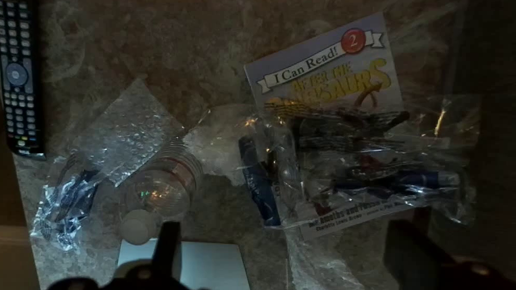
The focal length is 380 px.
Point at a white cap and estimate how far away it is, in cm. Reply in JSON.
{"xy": [138, 229], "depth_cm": 31.3}
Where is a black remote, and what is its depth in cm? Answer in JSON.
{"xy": [25, 120], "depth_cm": 48.2}
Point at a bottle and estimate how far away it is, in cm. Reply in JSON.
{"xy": [159, 189], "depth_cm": 34.8}
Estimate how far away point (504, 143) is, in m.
0.337
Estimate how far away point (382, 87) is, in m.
0.429
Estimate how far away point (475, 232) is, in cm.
37.7
